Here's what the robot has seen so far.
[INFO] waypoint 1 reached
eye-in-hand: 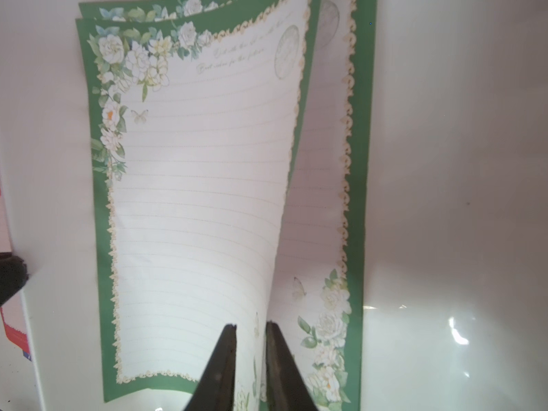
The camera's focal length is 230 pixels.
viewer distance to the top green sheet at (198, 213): 15.1 cm
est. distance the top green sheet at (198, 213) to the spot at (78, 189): 8.2 cm
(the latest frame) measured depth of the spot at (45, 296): 13.3 cm
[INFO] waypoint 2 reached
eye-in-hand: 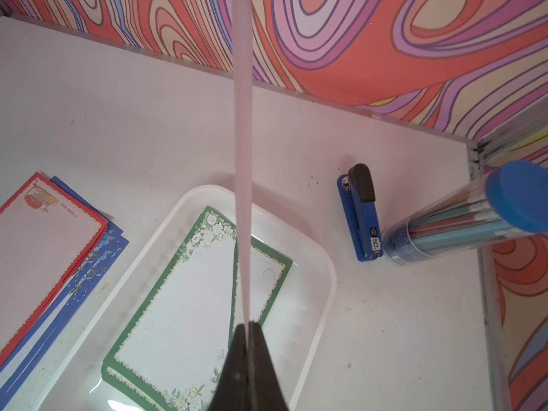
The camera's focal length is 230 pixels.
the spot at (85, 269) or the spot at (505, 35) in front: The spot at (85, 269)
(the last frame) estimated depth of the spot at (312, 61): 50.9 cm
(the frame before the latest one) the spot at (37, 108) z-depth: 12.5 cm
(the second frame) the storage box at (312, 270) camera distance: 36.2 cm
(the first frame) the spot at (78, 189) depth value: 14.3 cm
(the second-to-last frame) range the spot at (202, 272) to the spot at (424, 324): 12.9 cm
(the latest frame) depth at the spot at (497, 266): 48.6 cm
